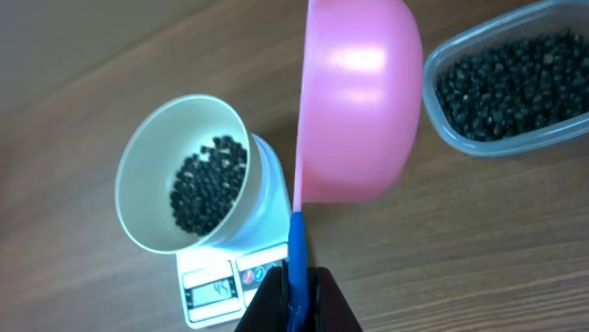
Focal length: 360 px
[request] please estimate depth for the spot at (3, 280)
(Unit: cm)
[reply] Depth: 58.1 centimetres.
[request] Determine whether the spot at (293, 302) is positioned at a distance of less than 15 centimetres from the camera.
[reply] Yes.
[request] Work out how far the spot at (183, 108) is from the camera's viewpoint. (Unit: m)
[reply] Roughly 0.402 metres.
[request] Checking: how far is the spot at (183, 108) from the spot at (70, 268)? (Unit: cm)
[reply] Best guess: 32.3 centimetres.
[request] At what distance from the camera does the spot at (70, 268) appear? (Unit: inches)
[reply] 21.0 inches or so.
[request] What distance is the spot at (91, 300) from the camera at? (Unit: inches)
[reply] Maybe 19.6 inches.
